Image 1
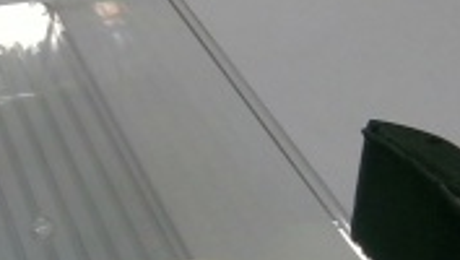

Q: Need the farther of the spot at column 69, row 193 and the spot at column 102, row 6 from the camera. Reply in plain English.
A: The spot at column 102, row 6, I'd say.
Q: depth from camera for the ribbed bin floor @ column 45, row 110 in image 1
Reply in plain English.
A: The ribbed bin floor @ column 45, row 110 in image 1 sits about 22.9 cm away.
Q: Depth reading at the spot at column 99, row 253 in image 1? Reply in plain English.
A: Depth: 19.6 cm.
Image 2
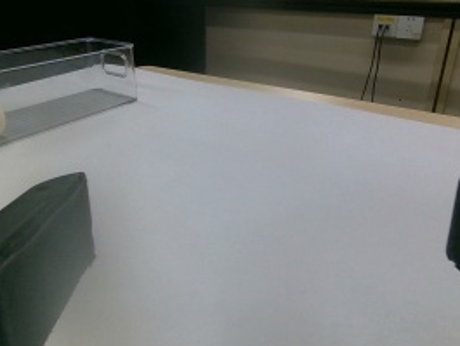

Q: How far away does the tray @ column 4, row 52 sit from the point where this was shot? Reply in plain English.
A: Roughly 43.9 cm from the viewpoint.
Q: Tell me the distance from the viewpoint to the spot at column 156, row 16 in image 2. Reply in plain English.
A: The spot at column 156, row 16 in image 2 sits about 124.8 cm away.
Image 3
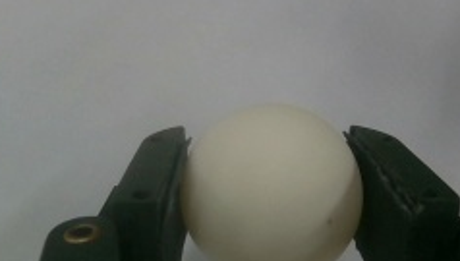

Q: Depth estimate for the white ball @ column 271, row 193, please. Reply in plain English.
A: It's 7.0 cm away.
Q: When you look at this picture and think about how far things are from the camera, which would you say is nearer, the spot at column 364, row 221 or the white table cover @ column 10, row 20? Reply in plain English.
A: That would be the spot at column 364, row 221.
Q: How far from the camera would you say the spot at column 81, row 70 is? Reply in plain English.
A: Maybe 17.6 cm.
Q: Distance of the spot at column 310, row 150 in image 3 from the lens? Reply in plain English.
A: Maybe 7.4 cm.
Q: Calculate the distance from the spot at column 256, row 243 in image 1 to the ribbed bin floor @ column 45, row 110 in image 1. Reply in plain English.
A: About 10.0 cm.
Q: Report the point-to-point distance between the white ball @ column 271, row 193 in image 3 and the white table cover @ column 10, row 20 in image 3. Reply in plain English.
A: Straight line: 16.6 cm.
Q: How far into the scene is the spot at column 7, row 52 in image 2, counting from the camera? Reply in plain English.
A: About 43.8 cm from the camera.
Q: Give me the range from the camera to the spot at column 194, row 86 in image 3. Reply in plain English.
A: About 18.1 cm.
